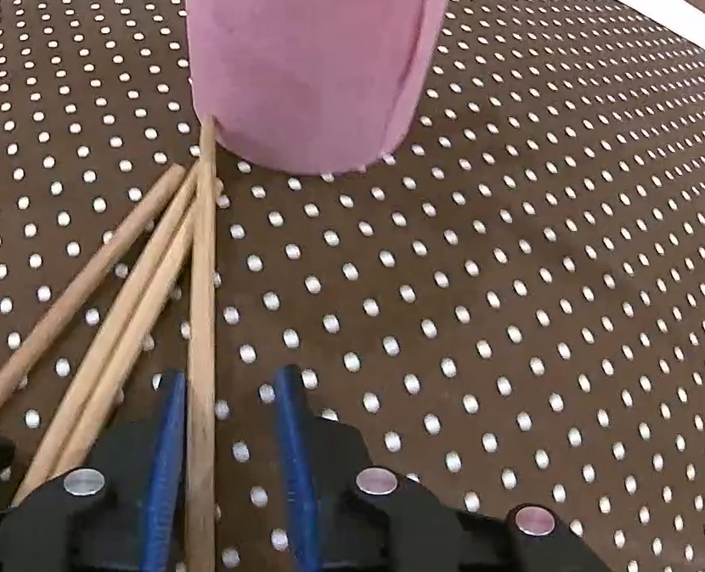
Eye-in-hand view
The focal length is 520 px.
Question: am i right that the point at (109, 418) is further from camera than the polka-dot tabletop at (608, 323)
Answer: No

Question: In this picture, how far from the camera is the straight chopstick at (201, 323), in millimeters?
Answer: 135mm.

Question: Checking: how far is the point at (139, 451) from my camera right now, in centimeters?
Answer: I'd say 8.6cm.

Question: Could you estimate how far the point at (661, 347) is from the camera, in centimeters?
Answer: Estimated at 16.5cm.

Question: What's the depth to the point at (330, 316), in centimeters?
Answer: Roughly 14.8cm.

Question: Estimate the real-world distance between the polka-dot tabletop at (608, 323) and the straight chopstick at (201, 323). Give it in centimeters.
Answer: roughly 13.3cm

